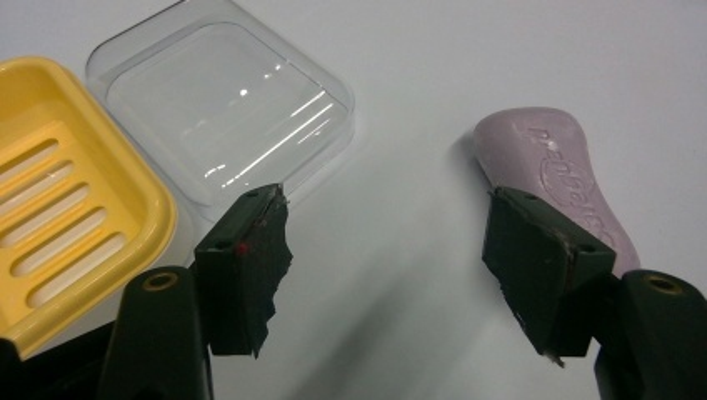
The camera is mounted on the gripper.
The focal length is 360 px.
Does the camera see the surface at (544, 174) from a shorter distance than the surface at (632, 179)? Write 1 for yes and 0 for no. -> 1
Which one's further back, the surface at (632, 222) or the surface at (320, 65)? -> The surface at (320, 65) is further away.
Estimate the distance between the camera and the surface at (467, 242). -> Estimated at 16.5cm.
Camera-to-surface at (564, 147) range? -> I'd say 15.1cm.
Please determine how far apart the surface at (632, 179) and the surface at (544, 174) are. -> Best guess: 7.2cm.
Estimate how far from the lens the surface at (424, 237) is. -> Looks like 16.6cm.
